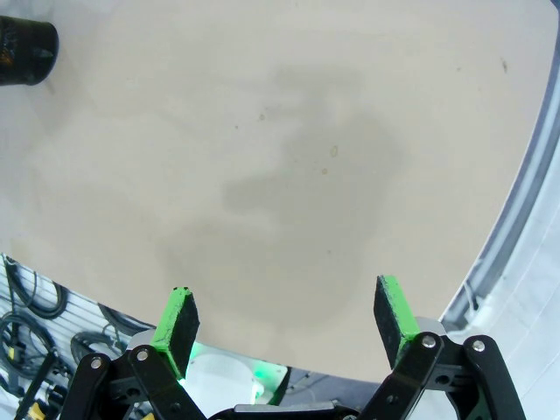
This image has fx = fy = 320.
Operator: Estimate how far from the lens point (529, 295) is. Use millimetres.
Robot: ~1099 millimetres
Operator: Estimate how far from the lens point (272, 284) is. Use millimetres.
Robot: ~361 millimetres
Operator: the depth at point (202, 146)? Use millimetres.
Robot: ~307 millimetres
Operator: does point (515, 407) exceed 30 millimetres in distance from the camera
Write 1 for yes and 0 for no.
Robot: 1
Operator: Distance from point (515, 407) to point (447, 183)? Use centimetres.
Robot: ~29.5 centimetres
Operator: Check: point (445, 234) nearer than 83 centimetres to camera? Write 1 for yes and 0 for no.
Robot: 1
